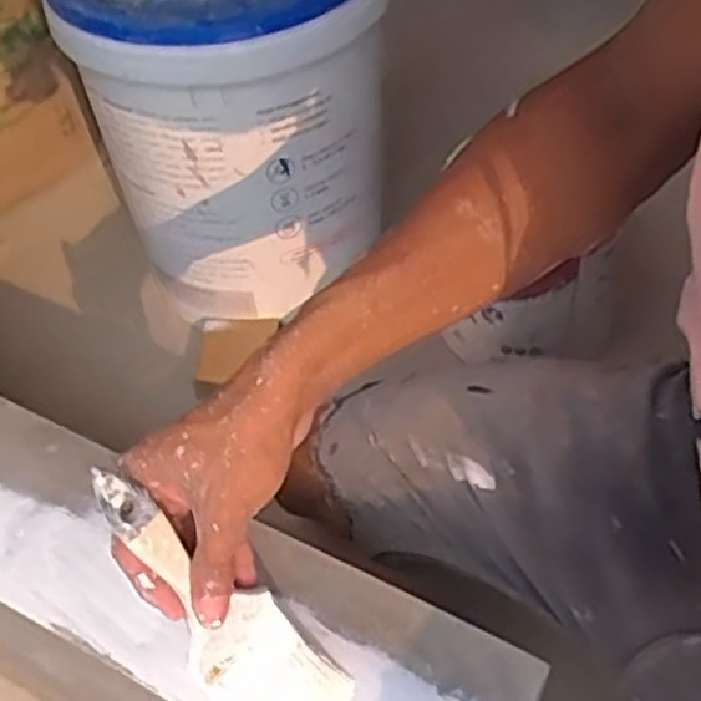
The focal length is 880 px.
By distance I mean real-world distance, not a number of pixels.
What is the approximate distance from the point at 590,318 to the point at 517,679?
0.58 metres

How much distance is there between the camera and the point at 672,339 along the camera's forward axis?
98.5 centimetres

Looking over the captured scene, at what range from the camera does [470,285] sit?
18.94 inches

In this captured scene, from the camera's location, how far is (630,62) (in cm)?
44.9

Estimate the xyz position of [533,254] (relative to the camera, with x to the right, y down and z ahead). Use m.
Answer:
(0.098, -0.051, 0.482)

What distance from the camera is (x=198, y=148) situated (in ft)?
2.62

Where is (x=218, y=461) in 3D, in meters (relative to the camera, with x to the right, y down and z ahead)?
(-0.067, 0.057, 0.444)

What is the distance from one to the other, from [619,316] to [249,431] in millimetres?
670

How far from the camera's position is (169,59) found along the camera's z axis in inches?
28.36

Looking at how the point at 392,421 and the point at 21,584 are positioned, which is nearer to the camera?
the point at 21,584

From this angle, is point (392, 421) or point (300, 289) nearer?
point (392, 421)

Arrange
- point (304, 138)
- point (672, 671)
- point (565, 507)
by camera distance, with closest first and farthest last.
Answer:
point (672, 671) → point (565, 507) → point (304, 138)

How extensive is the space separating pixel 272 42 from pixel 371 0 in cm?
10.3

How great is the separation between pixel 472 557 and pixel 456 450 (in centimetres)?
7.5

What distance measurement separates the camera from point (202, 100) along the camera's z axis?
0.76 metres

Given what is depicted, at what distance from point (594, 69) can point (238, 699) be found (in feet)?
1.25

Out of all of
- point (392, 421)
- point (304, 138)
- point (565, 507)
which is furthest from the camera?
point (304, 138)

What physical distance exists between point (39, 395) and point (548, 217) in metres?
0.77

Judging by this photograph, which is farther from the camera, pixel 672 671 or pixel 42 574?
pixel 42 574

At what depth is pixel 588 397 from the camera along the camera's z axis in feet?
1.88

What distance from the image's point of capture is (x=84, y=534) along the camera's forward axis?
23.31 inches

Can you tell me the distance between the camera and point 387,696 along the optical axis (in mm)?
505

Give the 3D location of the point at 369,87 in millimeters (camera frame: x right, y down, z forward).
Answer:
(17, -243, 842)
